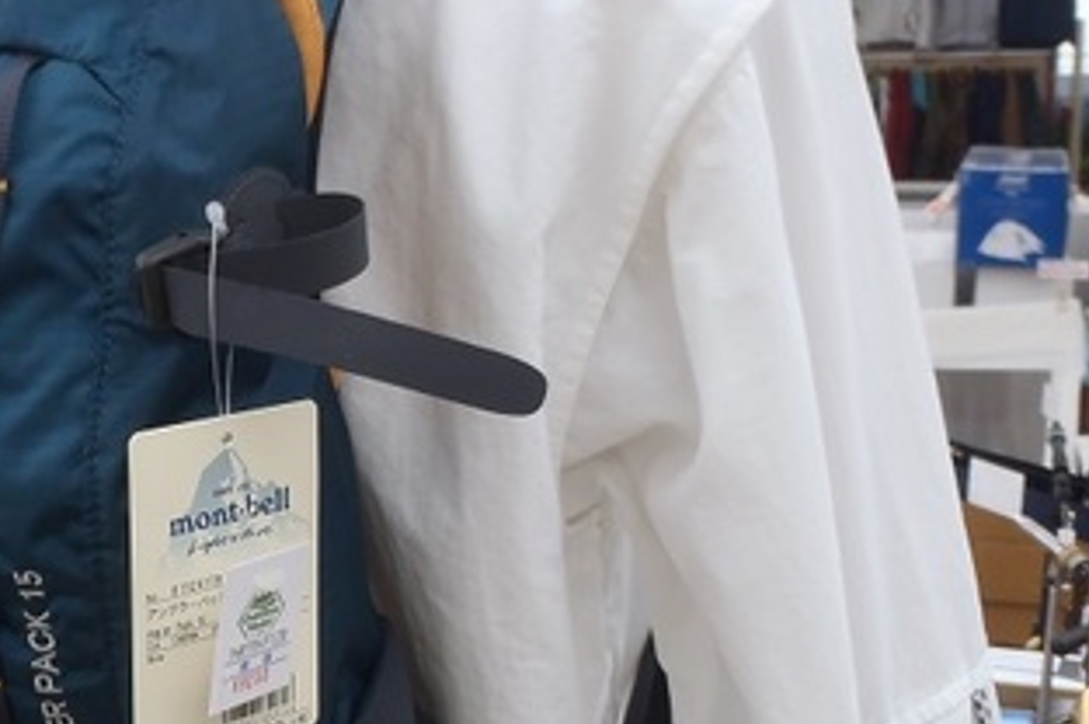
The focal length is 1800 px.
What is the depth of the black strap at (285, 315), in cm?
55.0
